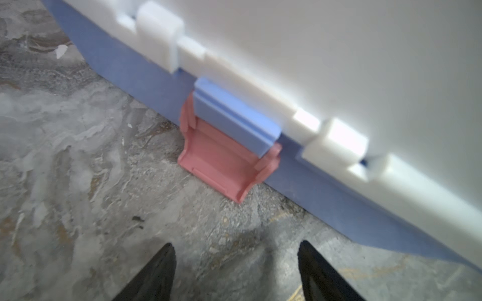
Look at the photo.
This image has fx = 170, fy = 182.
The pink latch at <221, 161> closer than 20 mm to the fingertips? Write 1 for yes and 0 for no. 0
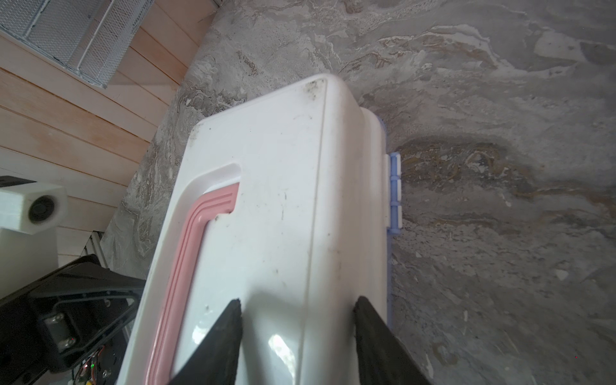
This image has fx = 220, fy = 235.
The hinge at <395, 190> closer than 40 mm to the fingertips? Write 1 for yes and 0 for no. 0
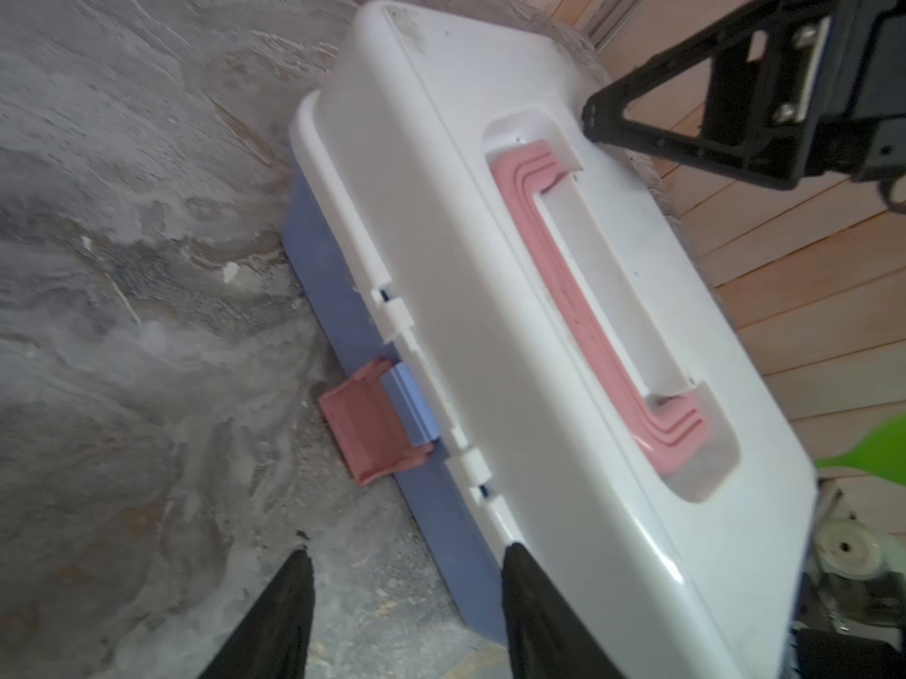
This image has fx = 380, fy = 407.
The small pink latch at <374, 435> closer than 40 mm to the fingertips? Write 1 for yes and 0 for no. 0
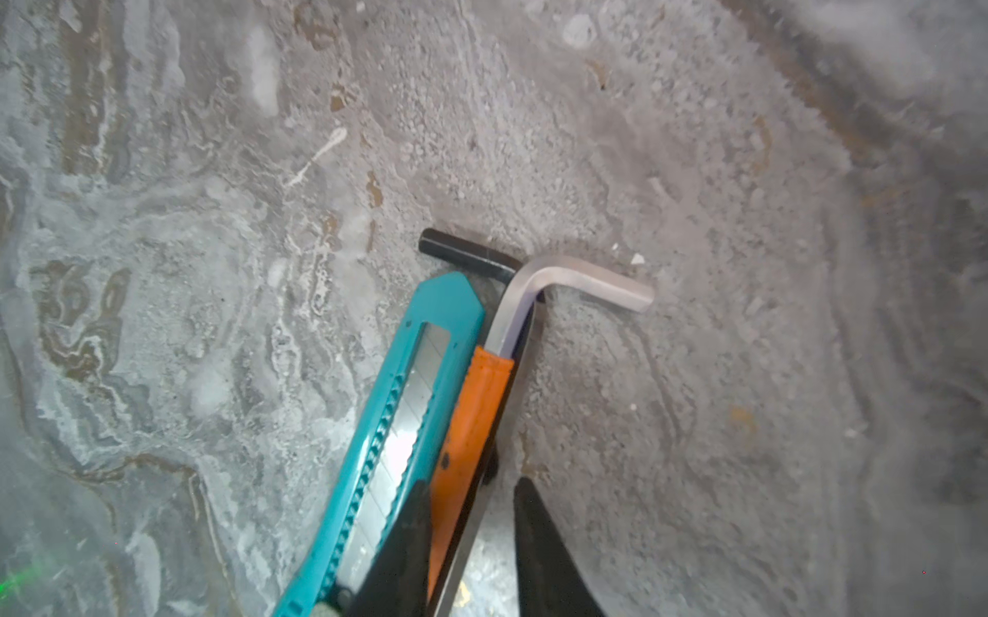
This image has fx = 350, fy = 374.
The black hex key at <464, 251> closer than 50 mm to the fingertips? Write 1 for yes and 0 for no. 0
